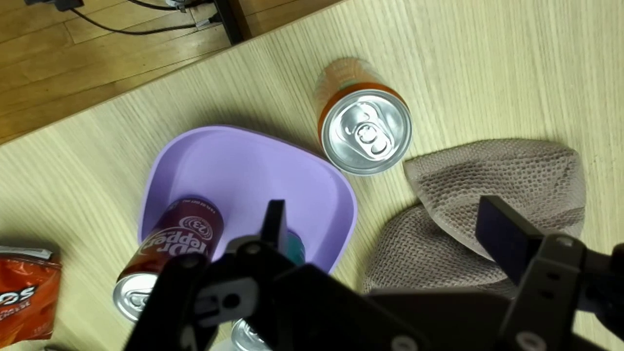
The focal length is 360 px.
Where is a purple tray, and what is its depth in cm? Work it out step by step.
Position in the image: (224, 164)
Opposite edges: (149, 175), (354, 224)
Size in the image = sqrt((354 - 149)^2 + (224 - 175)^2) = 211 px
True size ≈ 18.2 cm
Distance = focal length * true size / size in the image = 360 * 18.2 / 211 = 31.1 cm
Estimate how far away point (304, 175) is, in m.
0.332
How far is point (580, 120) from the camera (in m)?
0.319
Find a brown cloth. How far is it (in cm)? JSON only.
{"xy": [527, 171], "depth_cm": 31.4}
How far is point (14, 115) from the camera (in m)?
1.037
